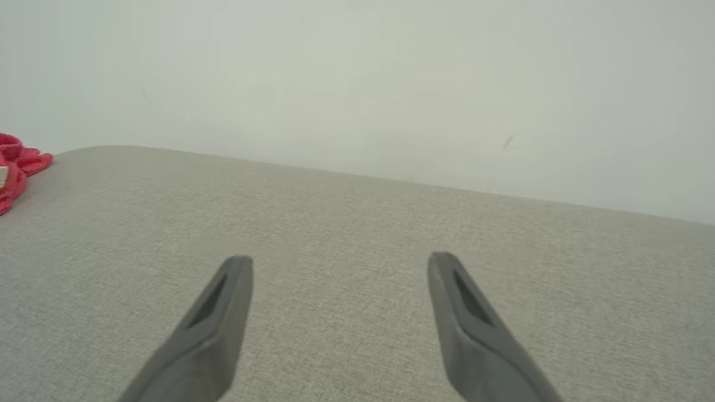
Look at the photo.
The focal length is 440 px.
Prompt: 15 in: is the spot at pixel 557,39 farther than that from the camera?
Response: Yes

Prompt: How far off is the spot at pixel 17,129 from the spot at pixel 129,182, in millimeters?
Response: approx 686 mm

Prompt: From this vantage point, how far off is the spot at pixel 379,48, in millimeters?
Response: Roughly 572 mm from the viewpoint.

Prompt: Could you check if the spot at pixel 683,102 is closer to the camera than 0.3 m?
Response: No

